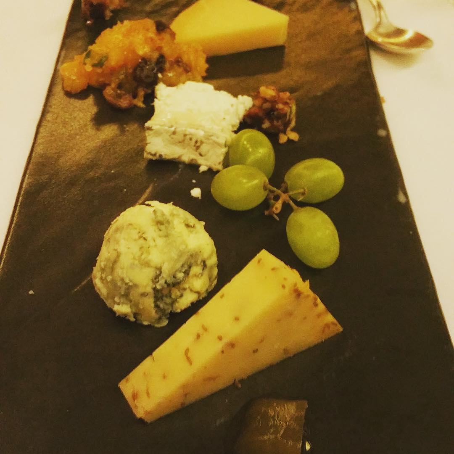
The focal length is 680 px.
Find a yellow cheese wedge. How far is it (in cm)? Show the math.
Location: (231, 339)
Endpoints: (130, 402), (310, 289)
Span in the image = √((310 - 130)² + (402 - 289)²) = 213 px
Physical span ≈ 7.0 cm
Distance from the camera = focal length × physical span / span in the image = 680 × 7.0 / 213 = 22.3 cm
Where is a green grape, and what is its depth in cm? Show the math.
Location: (312, 237)
Endpoints: (296, 208), (329, 265)
Span in the image = √((329 - 296)² + (265 - 208)²) = 66 px
Physical span ≈ 2.3 cm
Distance from the camera = focal length × physical span / span in the image = 680 × 2.3 / 66 = 23.7 cm
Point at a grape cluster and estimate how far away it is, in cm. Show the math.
Location: (294, 188)
Endpoints: (228, 148), (338, 239)
Span in the image = √((338 - 228)² + (239 - 148)²) = 143 px
Physical span ≈ 5.2 cm
Distance from the camera = focal length × physical span / span in the image = 680 × 5.2 / 143 = 24.7 cm
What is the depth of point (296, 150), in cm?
27.5
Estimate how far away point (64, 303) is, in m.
0.239
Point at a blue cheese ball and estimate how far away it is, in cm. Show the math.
Location: (154, 263)
Endpoints: (105, 302), (203, 223)
Span in the image = √((203 - 105)² + (302 - 223)²) = 126 px
Physical span ≈ 4.3 cm
Distance from the camera = focal length × physical span / span in the image = 680 × 4.3 / 126 = 23.2 cm
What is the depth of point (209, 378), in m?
0.221
